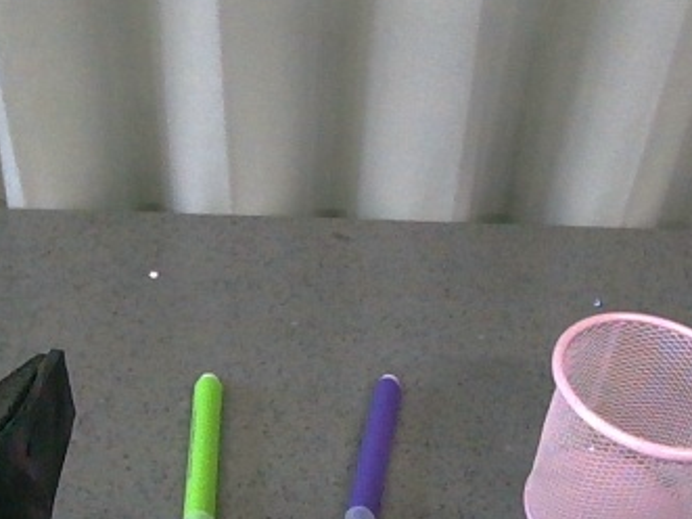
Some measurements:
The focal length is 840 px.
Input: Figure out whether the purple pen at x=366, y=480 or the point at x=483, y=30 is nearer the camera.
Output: purple pen at x=366, y=480
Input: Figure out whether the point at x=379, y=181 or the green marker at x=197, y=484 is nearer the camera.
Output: green marker at x=197, y=484
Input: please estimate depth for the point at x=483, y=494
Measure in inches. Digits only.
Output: 17.5
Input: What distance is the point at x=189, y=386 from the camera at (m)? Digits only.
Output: 0.497
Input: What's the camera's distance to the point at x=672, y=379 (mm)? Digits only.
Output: 419
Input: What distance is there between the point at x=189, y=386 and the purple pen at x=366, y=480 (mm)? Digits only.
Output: 126
